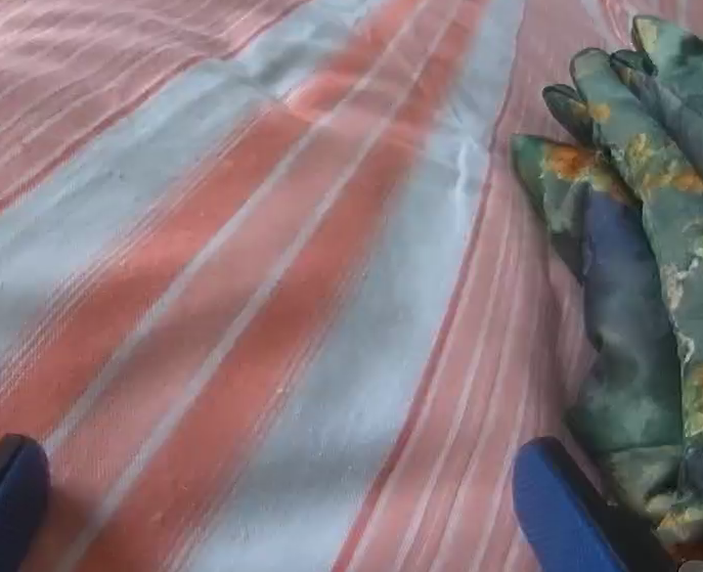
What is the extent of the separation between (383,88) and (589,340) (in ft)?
0.408

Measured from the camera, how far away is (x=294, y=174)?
180mm

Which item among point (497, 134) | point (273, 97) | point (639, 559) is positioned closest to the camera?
point (639, 559)

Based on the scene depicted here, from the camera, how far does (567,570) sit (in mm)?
93

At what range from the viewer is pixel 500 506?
0.137 metres

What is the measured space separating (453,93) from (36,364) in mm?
218

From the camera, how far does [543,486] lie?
107 millimetres

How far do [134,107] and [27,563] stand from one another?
0.419 ft

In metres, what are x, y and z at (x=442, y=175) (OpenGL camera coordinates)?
(0.032, 0.039, -0.218)

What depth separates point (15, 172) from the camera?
0.439ft

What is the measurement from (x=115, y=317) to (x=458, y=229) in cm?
11.6

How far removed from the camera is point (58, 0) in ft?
0.608

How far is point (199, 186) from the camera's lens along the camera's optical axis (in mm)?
159

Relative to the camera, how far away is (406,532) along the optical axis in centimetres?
12.3

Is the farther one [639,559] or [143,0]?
[143,0]

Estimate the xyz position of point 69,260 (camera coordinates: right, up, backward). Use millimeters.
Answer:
(-61, 5, -126)

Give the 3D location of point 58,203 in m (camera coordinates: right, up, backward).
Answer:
(-0.068, 0.019, -0.135)

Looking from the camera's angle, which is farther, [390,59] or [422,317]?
[390,59]

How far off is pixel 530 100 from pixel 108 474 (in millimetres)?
281

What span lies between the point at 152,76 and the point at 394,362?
0.374ft

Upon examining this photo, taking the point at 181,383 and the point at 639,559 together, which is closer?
the point at 639,559

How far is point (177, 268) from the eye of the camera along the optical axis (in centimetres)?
13.9

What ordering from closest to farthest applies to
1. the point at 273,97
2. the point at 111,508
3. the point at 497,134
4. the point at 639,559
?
1. the point at 639,559
2. the point at 111,508
3. the point at 273,97
4. the point at 497,134
